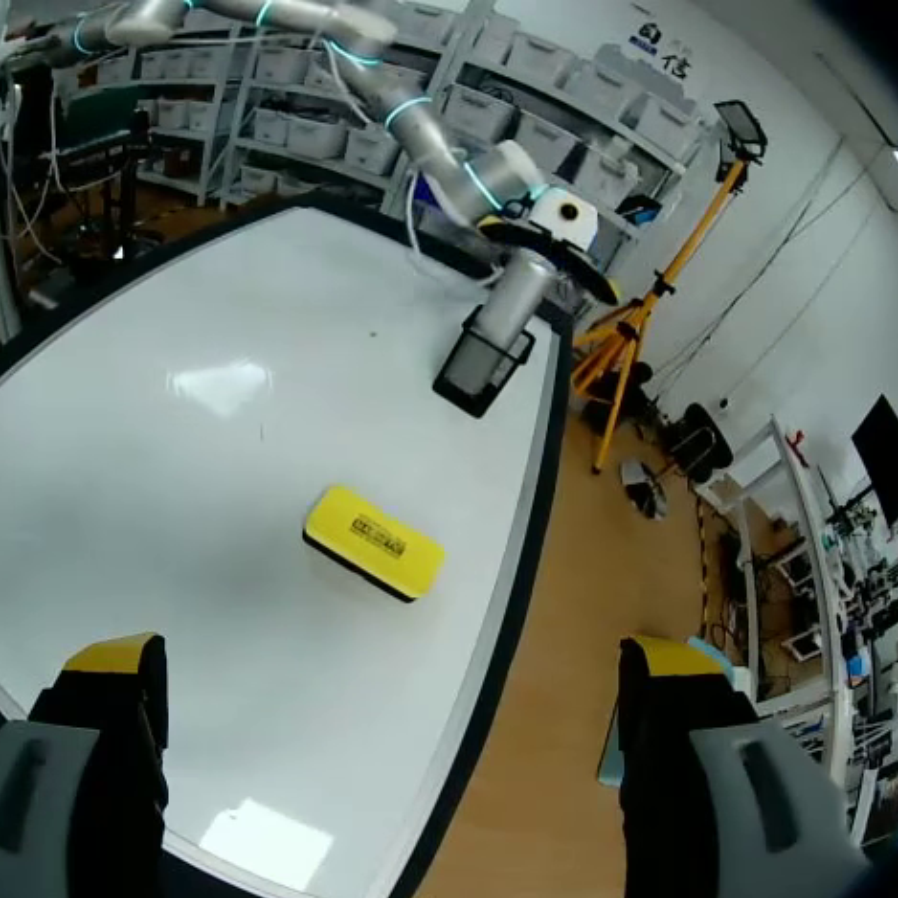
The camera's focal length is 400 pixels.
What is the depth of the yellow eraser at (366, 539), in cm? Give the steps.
Physical size ~ 11.0 cm
Edges: (314, 508), (433, 580)
Size in the image = sqrt((433 - 314)**2 + (580 - 508)**2) = 139 px
Distance = focal length * physical size / size in the image = 400 * 11.0 / 139 = 31.7 cm
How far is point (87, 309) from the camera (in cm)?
37.9
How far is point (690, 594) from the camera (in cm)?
153.2
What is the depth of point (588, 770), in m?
0.94
